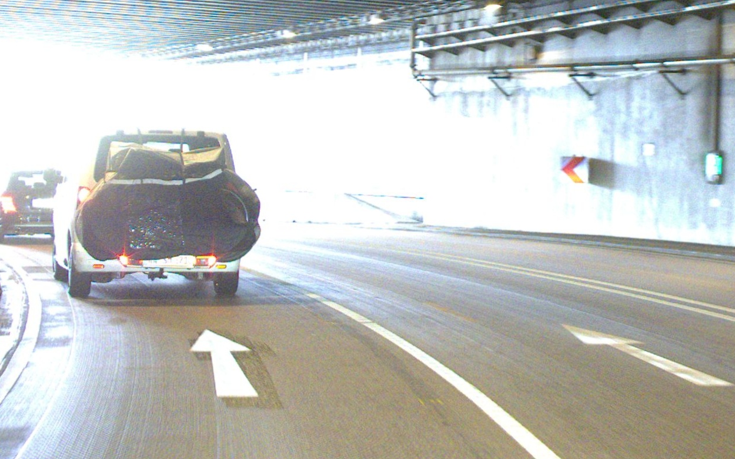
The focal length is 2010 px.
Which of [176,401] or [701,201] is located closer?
[176,401]

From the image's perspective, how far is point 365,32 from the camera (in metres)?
55.1

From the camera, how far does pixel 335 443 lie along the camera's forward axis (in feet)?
36.1

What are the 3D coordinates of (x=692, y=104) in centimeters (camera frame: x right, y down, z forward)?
(569, -217, 3503)

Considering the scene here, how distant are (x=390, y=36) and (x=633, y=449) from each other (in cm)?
4387

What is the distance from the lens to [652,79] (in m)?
36.7

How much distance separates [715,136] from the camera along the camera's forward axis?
34.1 metres

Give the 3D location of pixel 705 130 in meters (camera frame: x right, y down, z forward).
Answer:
(5.83, -1.69, 34.49)

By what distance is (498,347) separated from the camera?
16.4 meters

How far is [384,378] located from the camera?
46.4 feet

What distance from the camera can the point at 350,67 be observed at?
5611 cm

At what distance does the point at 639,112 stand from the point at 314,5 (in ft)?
37.7

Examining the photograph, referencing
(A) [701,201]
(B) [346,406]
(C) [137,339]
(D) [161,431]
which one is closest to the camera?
(D) [161,431]

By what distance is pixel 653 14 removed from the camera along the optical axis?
120ft

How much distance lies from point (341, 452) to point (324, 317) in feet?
28.6

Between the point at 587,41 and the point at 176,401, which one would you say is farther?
the point at 587,41

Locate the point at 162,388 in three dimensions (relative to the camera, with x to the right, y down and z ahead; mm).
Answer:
(-1369, 1054, 13560)

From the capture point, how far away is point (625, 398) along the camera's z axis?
1289cm

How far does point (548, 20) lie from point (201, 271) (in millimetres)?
21298

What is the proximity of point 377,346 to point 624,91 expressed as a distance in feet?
72.7

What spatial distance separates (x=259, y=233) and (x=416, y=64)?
32.0m

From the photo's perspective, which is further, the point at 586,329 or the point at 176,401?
the point at 586,329

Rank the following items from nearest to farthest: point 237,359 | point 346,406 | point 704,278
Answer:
point 346,406 → point 237,359 → point 704,278
